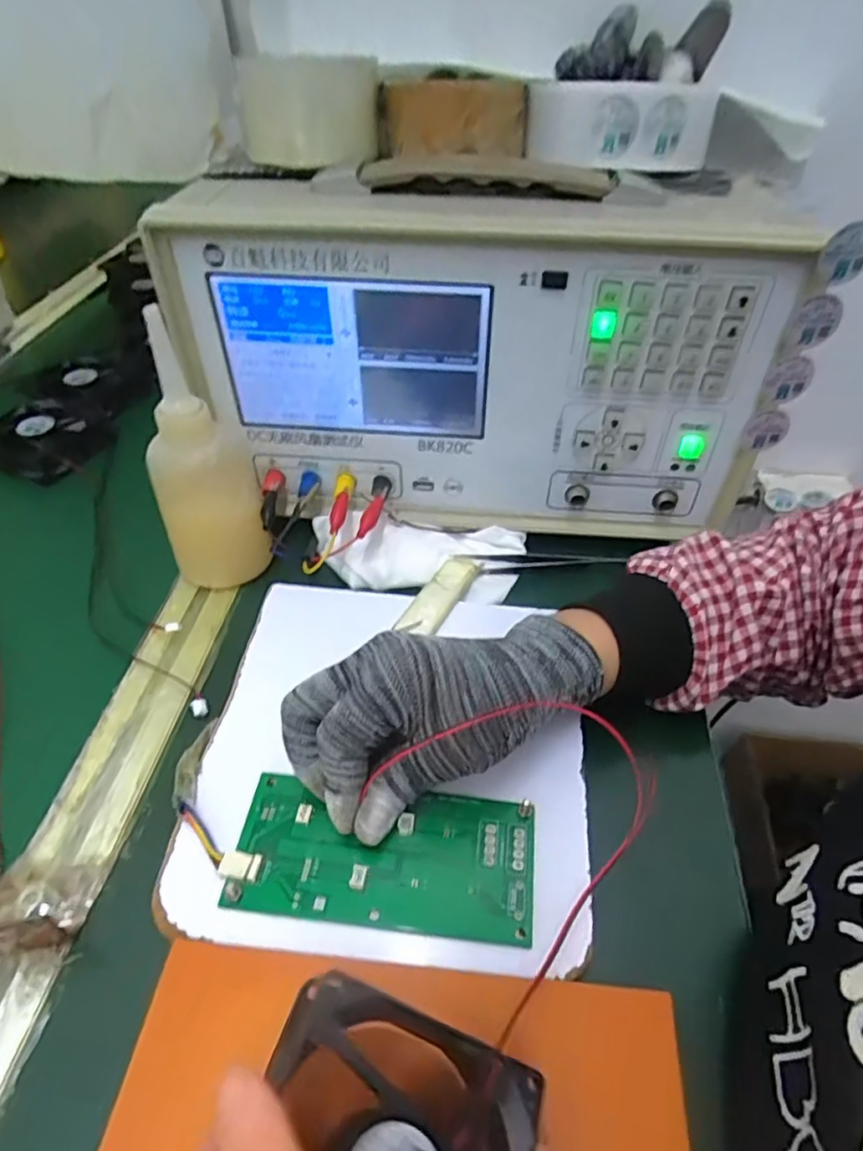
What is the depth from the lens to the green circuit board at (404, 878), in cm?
28.3
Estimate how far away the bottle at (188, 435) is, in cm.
37.6
